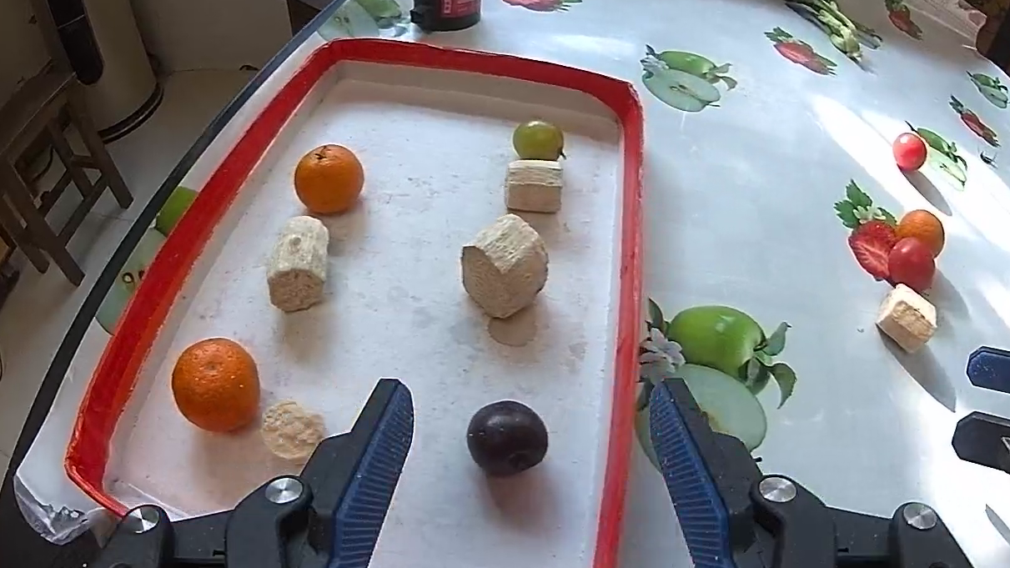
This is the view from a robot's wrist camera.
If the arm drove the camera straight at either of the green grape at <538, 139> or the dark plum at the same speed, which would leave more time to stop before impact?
the green grape
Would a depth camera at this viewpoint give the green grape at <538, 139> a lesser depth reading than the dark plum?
no
